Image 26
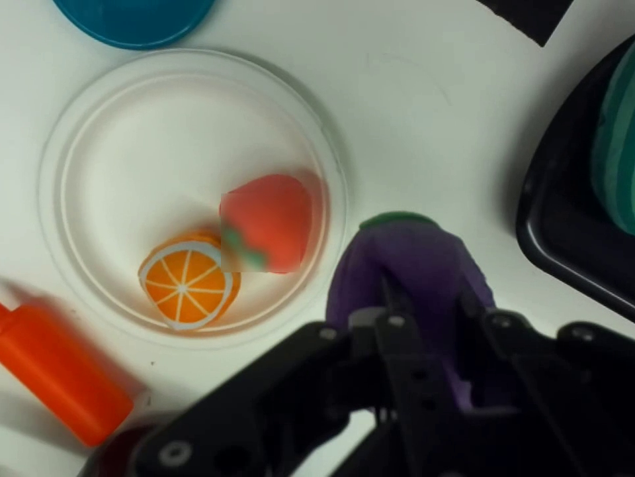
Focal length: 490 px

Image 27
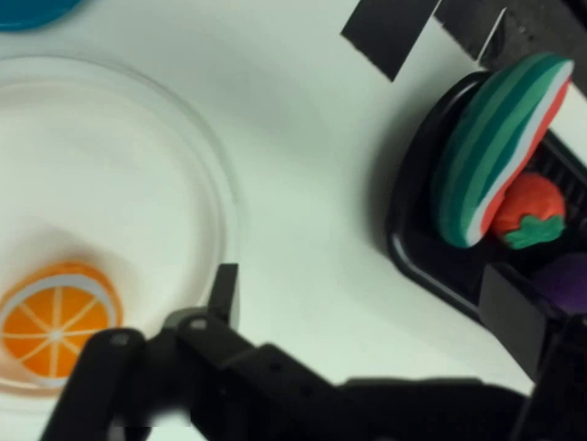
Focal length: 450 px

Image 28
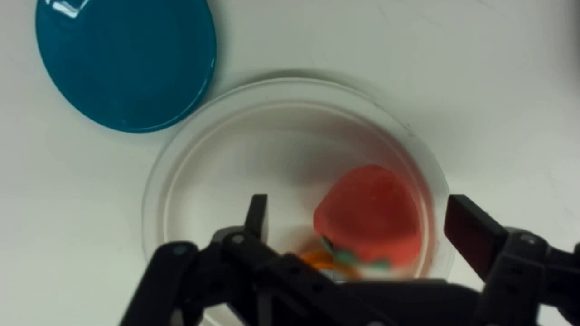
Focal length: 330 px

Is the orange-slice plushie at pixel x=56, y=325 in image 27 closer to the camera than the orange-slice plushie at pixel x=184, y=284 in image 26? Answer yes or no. Yes.
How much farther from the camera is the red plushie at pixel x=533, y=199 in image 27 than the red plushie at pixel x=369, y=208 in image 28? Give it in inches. 5.9 inches.
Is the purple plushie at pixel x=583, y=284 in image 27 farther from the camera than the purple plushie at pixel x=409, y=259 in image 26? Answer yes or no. Yes.
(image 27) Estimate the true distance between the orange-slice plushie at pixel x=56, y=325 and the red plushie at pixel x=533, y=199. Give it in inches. Approx. 12.1 inches.
